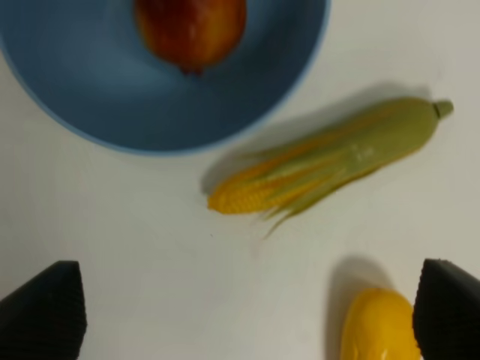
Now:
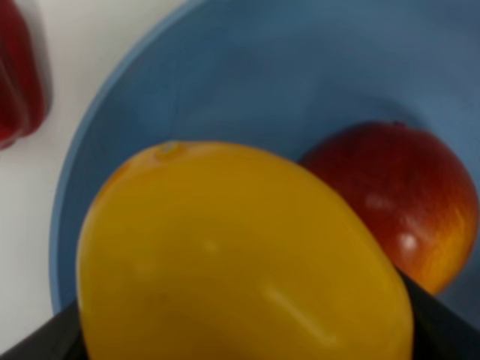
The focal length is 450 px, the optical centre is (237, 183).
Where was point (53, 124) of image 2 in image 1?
out of view
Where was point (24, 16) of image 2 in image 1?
out of view
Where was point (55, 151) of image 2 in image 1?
out of view
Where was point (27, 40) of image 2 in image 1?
out of view
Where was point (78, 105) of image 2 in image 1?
out of view
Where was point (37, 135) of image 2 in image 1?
out of view
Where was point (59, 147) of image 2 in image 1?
out of view
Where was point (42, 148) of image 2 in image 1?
out of view
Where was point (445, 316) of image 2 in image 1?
on the gripper
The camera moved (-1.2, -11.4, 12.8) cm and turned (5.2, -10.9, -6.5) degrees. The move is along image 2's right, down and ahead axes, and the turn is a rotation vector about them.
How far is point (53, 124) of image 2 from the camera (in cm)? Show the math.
Match in image 1: out of view, so can't triangulate
Estimated depth ≈ 26.4 cm
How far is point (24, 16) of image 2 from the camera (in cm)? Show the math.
Match in image 1: out of view, so can't triangulate
Estimated depth ≈ 26.3 cm
